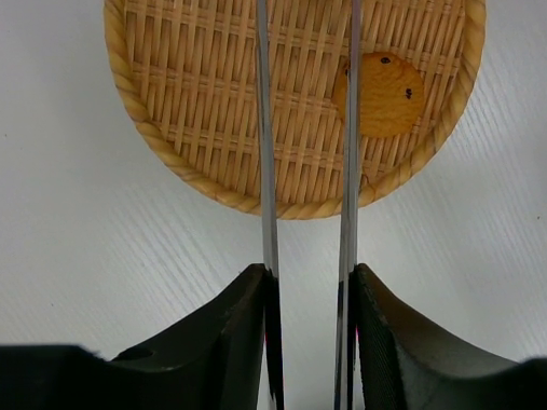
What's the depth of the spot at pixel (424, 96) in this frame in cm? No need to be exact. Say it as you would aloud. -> twenty centimetres
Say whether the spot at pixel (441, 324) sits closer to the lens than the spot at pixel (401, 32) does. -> no
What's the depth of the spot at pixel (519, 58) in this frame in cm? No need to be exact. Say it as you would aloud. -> twenty-one centimetres
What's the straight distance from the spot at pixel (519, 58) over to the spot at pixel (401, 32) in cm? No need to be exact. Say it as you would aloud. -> seven centimetres
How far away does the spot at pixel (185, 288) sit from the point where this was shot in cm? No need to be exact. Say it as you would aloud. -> twenty-six centimetres
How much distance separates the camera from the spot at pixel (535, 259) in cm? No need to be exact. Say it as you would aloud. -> twenty-four centimetres
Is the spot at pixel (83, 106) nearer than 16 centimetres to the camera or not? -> no
